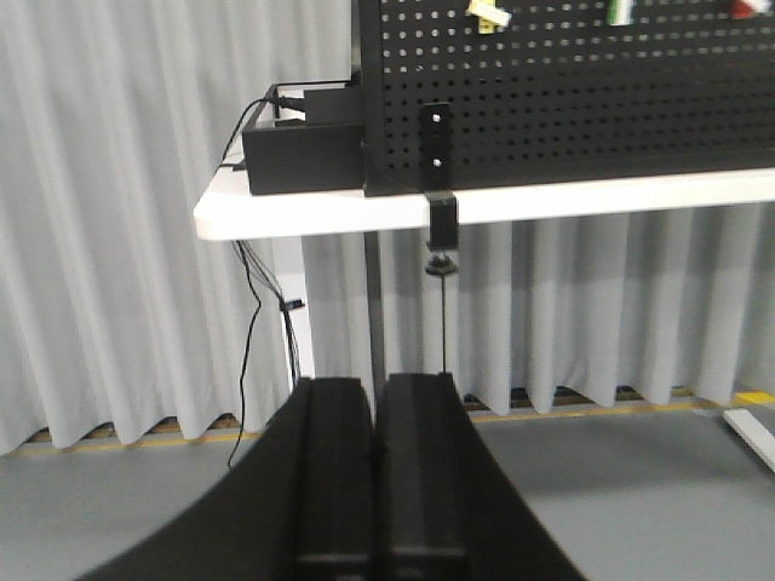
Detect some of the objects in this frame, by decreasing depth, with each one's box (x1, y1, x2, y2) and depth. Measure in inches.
1. yellow object: [734, 391, 775, 405]; 65.0 in
2. white panel: [723, 409, 775, 471]; 58.5 in
3. white curtain: [0, 0, 775, 453]; 49.8 in
4. white panel: [271, 237, 316, 392]; 35.6 in
5. black box: [242, 81, 363, 195]; 25.8 in
6. white panel: [194, 168, 775, 240]; 24.9 in
7. black pegboard: [360, 0, 775, 195]; 24.2 in

